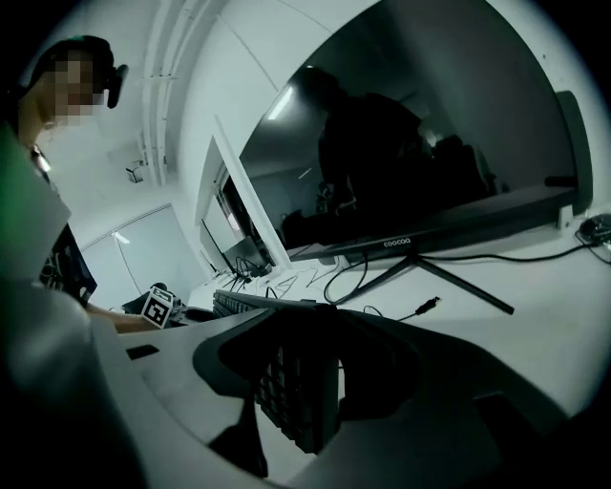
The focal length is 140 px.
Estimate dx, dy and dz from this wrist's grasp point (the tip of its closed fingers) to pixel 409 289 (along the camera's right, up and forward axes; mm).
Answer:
(204, -43, 129)

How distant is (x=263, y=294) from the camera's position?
0.577 metres

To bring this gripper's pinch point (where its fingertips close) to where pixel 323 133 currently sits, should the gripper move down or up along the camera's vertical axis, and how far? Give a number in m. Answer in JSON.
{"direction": "up", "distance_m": 0.231}

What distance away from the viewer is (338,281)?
0.403m

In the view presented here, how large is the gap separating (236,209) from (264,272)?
1.182m

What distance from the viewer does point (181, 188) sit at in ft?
7.080

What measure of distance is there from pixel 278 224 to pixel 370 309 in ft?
1.019

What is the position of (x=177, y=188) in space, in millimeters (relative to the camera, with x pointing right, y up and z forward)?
(-2505, 998, 2186)

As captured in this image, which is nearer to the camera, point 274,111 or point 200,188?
point 274,111

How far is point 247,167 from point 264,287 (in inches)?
20.49

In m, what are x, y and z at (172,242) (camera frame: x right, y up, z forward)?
(-2.409, -0.040, 2.072)

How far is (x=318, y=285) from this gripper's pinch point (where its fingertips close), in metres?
0.350

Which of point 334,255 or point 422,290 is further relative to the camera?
point 334,255

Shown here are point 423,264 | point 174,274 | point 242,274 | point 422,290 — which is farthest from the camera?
point 174,274

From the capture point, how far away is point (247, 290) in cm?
71.3

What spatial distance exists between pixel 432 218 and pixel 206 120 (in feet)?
4.645

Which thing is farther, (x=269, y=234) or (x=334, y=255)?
(x=269, y=234)

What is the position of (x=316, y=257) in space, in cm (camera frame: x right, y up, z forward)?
(2.6, -4.3, 35.7)

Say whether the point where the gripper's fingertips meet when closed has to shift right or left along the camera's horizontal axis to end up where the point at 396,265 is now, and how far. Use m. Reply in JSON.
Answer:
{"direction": "right", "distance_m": 0.203}

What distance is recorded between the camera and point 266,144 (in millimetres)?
297

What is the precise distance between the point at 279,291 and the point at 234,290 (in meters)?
0.480

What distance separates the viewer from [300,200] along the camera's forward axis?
31.0cm

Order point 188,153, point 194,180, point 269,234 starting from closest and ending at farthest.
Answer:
point 269,234
point 188,153
point 194,180

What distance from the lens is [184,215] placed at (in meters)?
2.263

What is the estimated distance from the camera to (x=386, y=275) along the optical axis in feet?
0.933

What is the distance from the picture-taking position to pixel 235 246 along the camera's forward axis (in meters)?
1.011

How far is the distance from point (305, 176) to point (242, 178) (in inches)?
26.65
